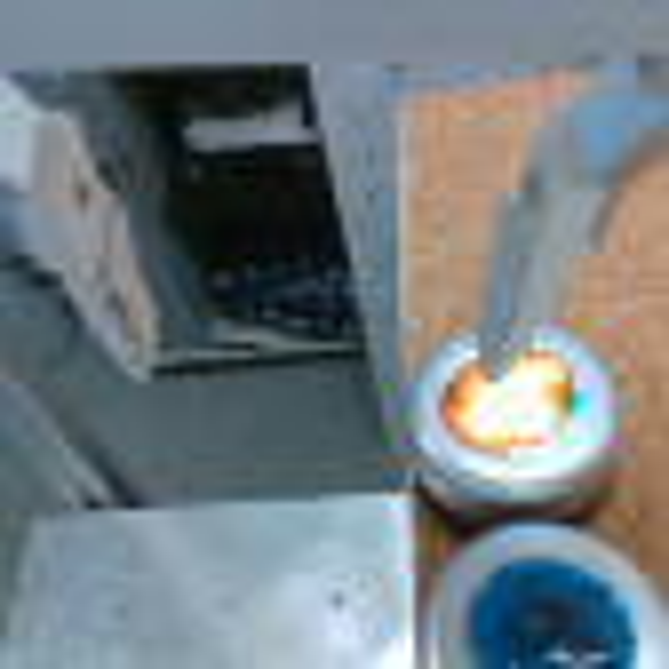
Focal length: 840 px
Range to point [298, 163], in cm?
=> That's 148.3 centimeters.
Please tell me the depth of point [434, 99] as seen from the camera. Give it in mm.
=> It's 419 millimeters away.
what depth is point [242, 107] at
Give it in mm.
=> 1477 millimeters.
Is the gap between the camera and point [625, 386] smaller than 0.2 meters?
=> no
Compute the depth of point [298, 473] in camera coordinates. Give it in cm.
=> 164.3 centimeters.
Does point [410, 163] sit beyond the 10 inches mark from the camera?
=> yes
